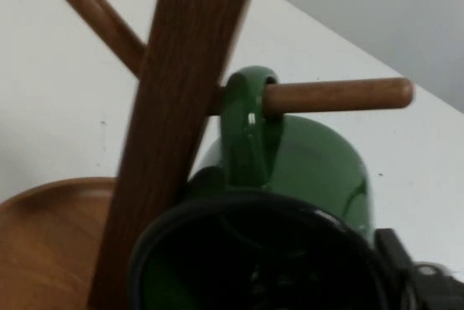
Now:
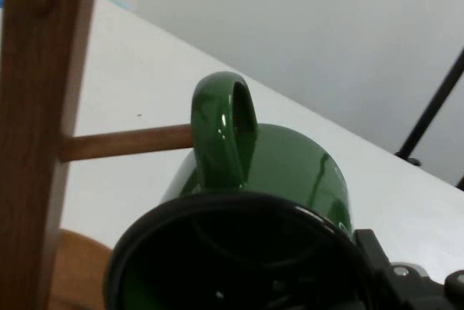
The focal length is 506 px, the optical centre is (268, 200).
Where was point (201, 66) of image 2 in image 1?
[303, 27]
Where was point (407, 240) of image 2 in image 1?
out of view
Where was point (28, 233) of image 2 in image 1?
[158, 195]
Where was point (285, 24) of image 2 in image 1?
out of view
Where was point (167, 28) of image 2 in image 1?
out of view
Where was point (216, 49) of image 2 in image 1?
[308, 12]
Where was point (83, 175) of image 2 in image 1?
hidden
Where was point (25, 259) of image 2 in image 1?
[149, 223]
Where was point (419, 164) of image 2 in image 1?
out of view
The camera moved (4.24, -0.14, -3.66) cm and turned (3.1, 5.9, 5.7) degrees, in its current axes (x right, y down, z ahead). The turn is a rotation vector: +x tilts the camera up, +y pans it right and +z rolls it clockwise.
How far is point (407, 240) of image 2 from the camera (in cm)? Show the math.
Match in image 1: out of view, so can't triangulate
Depth ≈ 50.6 cm
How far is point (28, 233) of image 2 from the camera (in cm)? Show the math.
Match in image 1: (158, 195)
Lens distortion: small
Corrected for the turn = (158, 195) rotated by (-3.1, -5.9, -5.7) degrees = (103, 237)
Shift in x = 103 - 28 = 75 px
Pixels from centre = 103 - 268 = -165 px
Depth = (focal length × move right - pixels from centre × move ahead) / shift = (506 × 4.24 - (-165) × (-3.66)) / 75 = (2145.44 - 603.9) / 75 = 1541.54 / 75 = 20.6 cm
